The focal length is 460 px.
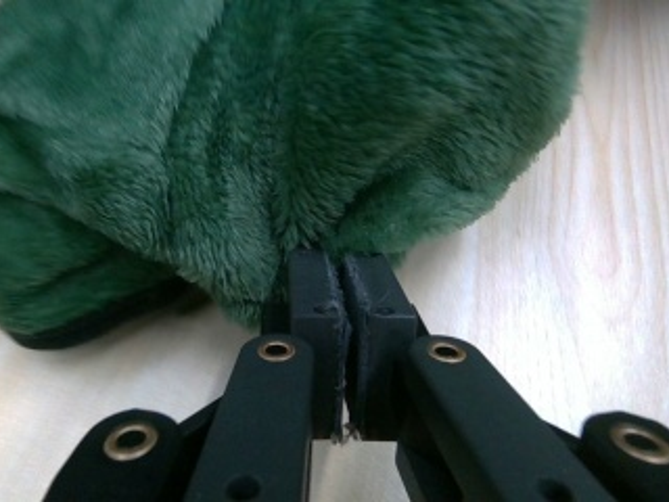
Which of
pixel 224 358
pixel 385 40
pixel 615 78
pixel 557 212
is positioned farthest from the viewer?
pixel 615 78

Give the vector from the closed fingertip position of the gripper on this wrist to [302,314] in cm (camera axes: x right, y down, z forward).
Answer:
(-0.4, 0.3, -3.9)

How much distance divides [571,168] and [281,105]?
0.12 m

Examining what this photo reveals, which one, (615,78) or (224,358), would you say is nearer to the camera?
(224,358)

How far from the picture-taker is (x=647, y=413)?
117 mm

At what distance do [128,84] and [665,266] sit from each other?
153 millimetres

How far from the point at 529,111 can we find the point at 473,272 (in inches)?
2.42

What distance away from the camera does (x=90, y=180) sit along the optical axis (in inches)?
3.65

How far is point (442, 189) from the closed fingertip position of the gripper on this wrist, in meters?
0.04

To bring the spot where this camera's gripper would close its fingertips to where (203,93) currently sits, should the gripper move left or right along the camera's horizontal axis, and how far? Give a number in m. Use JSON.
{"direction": "left", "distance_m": 0.024}

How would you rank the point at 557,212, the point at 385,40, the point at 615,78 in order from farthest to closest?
the point at 615,78
the point at 557,212
the point at 385,40

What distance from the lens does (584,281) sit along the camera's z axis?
13.6 cm

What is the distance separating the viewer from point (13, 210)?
0.10 meters

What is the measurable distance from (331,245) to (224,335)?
1.83 inches

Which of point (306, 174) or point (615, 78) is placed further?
point (615, 78)

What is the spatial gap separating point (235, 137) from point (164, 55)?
0.03m

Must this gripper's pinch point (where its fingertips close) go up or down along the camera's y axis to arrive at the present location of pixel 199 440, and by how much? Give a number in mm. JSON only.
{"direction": "down", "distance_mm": 18}

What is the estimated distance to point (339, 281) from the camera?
3.68 inches

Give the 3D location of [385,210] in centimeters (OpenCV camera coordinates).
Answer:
(1.0, -0.8, 9.2)

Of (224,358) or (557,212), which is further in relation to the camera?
(557,212)

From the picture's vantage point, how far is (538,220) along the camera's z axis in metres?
0.15

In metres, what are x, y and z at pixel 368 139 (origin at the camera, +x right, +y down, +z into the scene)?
(0.006, -0.020, 0.082)

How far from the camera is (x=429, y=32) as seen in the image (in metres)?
0.07

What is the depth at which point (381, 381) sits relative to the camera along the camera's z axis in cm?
7.7

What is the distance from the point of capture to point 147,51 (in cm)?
9.5

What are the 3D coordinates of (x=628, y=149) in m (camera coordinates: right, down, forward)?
(0.100, -0.035, 0.165)

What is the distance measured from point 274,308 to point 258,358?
0.84 inches
